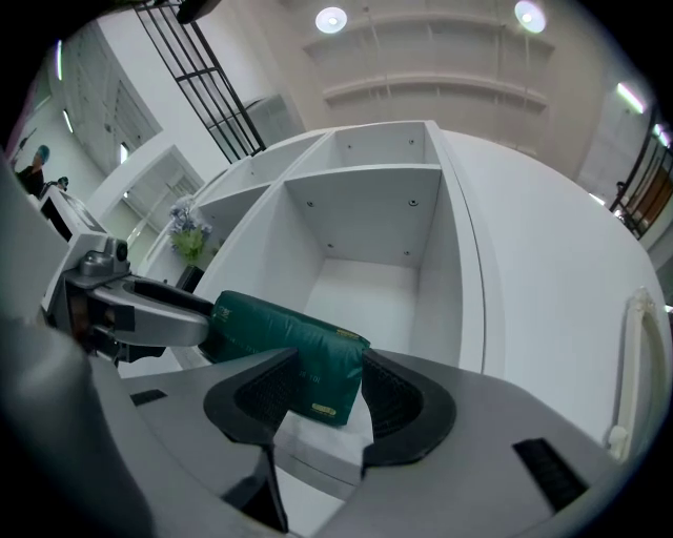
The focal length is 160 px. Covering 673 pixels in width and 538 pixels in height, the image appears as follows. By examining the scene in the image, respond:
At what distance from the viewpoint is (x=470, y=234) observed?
4.45 inches

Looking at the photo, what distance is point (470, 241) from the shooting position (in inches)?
4.34

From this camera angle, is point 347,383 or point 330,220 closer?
point 347,383

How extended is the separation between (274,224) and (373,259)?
0.244 metres

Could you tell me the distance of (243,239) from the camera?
0.216 metres

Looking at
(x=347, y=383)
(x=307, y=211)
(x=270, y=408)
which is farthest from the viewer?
(x=307, y=211)

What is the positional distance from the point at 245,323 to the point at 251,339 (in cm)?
1.6

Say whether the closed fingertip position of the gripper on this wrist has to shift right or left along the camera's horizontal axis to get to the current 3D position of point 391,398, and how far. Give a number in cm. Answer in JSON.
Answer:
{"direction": "right", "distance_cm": 3.4}

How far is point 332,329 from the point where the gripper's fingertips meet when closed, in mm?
10

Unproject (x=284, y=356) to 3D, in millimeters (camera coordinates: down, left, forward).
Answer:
(54, 30, 85)

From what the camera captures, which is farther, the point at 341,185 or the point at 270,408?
the point at 341,185

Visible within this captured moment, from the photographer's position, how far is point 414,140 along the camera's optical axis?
14.11 inches

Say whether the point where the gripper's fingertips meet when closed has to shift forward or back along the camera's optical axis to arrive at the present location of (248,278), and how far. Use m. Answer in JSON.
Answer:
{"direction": "forward", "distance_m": 0.128}

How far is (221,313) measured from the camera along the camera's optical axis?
136 mm

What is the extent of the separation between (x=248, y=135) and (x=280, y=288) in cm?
311.6

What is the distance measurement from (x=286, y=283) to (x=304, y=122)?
4742mm

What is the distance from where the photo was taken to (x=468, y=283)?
95mm

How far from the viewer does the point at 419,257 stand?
329mm

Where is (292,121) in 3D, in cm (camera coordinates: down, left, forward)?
(-375.6, 110.1, 317.2)

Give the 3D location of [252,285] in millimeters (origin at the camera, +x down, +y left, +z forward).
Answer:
(30, 136, 243)

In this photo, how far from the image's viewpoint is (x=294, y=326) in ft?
0.357

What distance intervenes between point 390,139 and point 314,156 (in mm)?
242

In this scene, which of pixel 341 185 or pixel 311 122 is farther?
pixel 311 122

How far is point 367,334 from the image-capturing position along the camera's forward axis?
1.059ft

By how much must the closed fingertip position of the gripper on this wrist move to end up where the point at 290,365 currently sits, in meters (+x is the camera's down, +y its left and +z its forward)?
(0.008, 0.021, -0.019)

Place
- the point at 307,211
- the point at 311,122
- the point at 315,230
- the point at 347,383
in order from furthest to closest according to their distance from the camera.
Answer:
the point at 311,122
the point at 315,230
the point at 307,211
the point at 347,383

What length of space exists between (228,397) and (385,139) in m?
0.583
